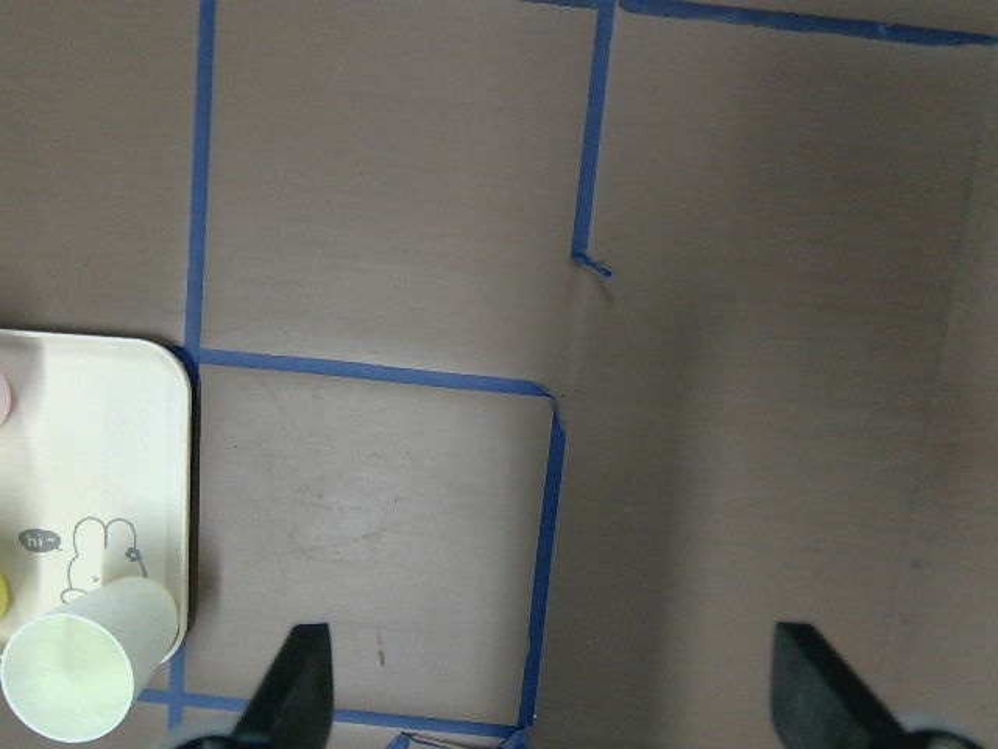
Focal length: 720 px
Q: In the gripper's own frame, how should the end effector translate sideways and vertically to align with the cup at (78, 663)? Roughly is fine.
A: left by 29 centimeters and down by 16 centimeters
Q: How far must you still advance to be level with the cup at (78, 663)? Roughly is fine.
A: 28 centimeters
